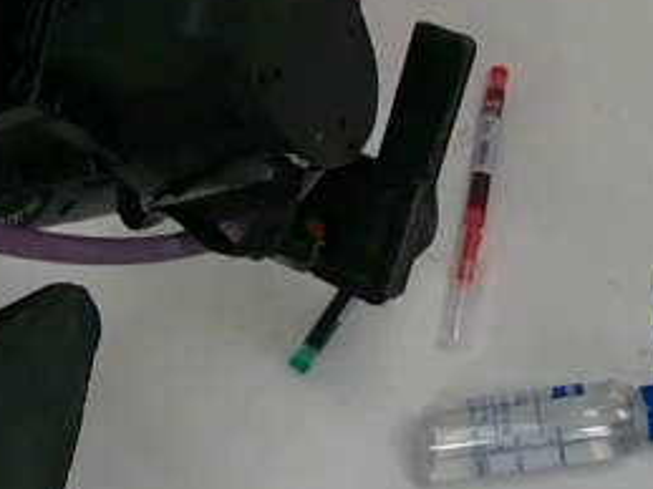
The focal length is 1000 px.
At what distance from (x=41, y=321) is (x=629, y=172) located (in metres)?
0.367

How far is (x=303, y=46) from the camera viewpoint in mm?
229

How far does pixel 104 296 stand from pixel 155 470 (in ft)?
0.294

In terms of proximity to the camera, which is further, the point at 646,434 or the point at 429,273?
the point at 429,273

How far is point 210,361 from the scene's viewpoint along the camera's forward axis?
469 millimetres

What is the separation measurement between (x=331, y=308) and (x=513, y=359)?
0.085 metres

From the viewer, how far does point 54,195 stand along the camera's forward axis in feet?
0.851

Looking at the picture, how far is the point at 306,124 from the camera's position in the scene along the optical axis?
23.0 centimetres

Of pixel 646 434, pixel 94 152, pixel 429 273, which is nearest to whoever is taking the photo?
pixel 94 152

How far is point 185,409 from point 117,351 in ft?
0.151

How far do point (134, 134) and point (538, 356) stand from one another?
25.0cm

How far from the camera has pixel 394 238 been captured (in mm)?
348

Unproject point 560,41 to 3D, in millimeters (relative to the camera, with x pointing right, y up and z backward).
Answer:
(117, 101, -484)

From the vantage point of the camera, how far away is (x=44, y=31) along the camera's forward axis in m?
0.238

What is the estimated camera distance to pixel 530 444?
1.308ft

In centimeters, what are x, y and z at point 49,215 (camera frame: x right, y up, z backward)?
(-7.2, 0.8, -26.8)

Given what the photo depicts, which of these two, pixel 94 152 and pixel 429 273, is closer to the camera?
pixel 94 152

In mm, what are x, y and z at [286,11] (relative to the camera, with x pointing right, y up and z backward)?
(-9, 53, -224)

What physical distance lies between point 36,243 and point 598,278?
0.267 meters

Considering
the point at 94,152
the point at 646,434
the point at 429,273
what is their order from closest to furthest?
the point at 94,152
the point at 646,434
the point at 429,273

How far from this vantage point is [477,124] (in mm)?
477

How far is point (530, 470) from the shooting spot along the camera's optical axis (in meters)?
0.416
